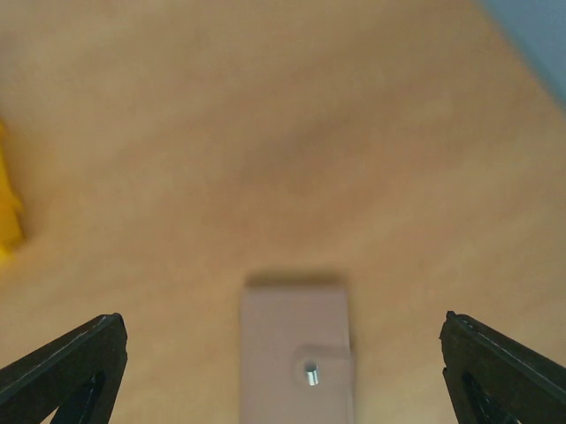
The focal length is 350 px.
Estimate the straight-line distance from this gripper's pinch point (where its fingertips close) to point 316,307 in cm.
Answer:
16.7

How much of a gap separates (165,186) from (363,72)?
7.66 inches

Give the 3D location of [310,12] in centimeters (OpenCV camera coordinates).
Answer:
(2.8, -18.0, 31.5)

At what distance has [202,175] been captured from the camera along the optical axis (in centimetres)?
29.6

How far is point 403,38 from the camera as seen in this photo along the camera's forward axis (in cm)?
29.4

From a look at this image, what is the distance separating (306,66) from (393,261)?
0.591ft

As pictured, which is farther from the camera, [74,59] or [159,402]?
[74,59]

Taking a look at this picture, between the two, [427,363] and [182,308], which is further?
[182,308]

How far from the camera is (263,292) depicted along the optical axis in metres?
0.264

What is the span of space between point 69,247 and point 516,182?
36.5 cm

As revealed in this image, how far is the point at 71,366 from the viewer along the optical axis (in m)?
0.071

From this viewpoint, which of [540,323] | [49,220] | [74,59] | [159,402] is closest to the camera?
[540,323]

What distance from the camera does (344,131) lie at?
283 mm

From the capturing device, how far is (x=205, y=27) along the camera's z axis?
0.331 metres

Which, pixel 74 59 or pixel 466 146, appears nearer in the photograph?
pixel 466 146

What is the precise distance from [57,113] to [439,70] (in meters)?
0.353

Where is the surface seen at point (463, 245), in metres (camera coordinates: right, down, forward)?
(0.132, 0.026, 0.249)

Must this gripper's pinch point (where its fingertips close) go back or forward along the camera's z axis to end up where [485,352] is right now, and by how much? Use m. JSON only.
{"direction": "back", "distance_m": 0.021}

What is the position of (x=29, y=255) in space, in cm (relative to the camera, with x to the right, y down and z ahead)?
(-22.3, 4.1, 30.6)

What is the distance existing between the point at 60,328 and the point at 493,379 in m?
0.318

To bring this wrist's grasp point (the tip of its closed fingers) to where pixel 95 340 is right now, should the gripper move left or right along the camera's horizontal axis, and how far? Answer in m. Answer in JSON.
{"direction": "left", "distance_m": 0.044}

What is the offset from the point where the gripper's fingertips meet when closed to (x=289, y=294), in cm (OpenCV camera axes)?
(0.6, 3.0, 16.6)

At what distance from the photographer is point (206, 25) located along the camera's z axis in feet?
1.088

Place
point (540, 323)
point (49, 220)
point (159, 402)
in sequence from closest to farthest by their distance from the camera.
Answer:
point (540, 323), point (159, 402), point (49, 220)

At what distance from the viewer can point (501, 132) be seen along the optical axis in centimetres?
26.2

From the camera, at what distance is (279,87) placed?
11.92 inches

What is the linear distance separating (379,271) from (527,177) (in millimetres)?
128
